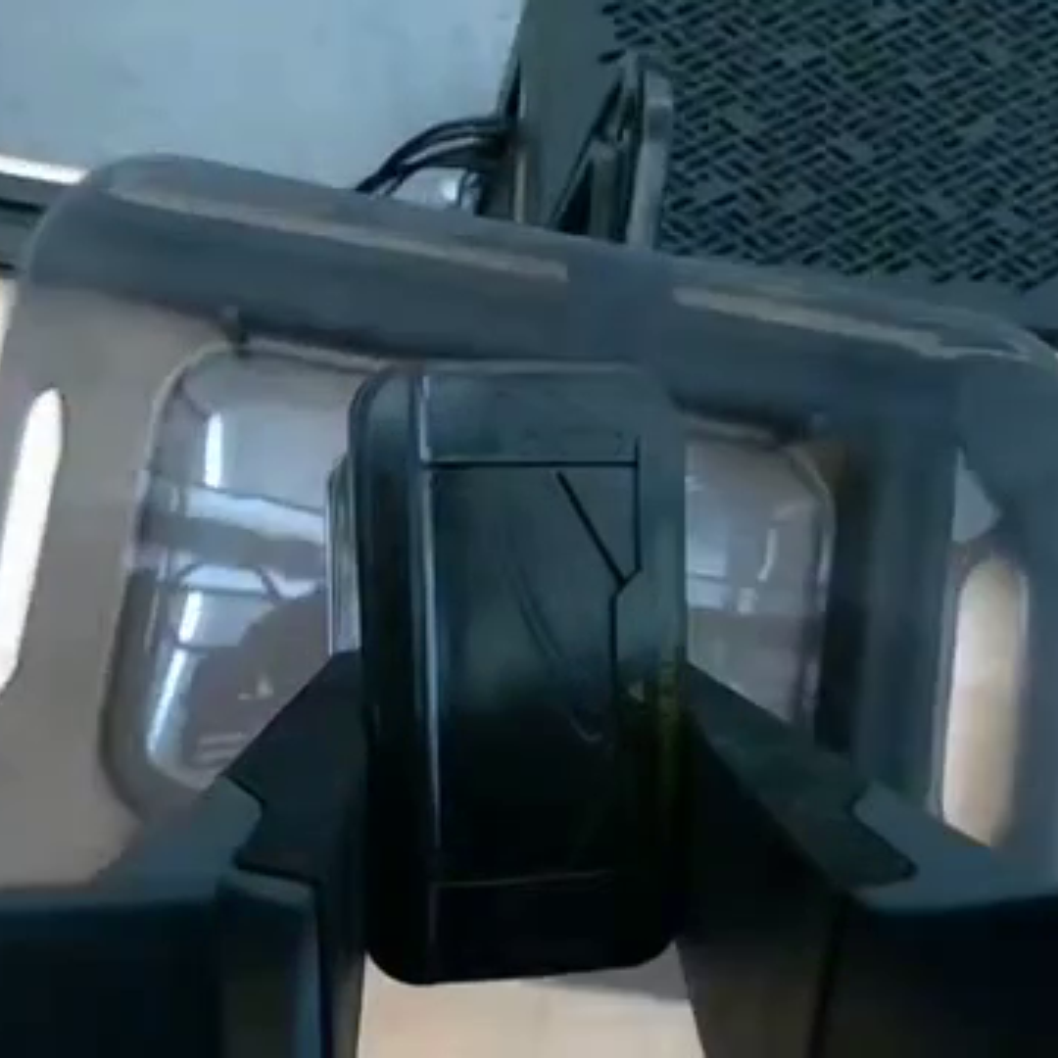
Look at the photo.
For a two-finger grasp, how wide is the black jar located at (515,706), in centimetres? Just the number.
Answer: 3.0
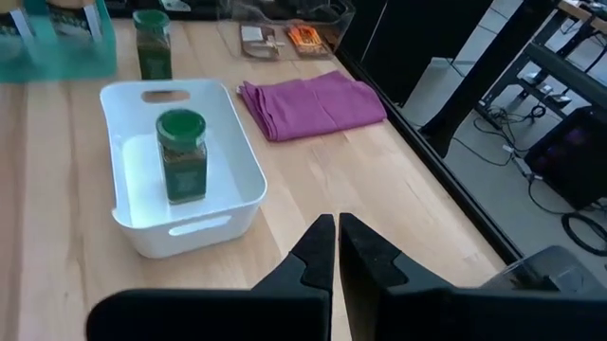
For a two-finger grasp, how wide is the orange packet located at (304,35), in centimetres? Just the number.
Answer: 5.1
